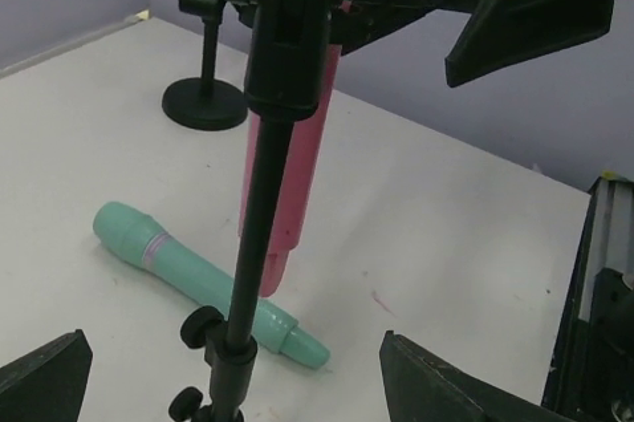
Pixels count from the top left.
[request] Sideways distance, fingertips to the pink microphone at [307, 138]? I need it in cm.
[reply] About 2.9 centimetres right, I think.
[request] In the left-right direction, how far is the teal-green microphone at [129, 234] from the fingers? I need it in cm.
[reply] 10.1 centimetres left.
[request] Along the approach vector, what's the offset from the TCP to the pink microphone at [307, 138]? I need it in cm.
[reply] 10.9 centimetres along the approach axis.
